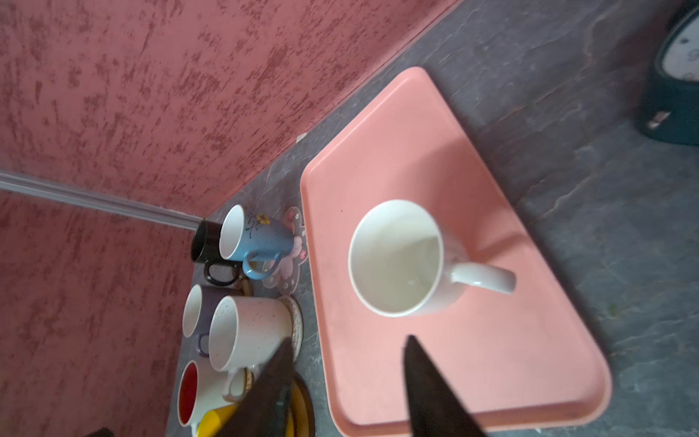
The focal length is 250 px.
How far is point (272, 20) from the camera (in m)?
0.356
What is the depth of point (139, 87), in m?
0.427
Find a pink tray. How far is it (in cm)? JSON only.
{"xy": [513, 349], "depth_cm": 20.1}
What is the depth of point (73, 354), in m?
0.595
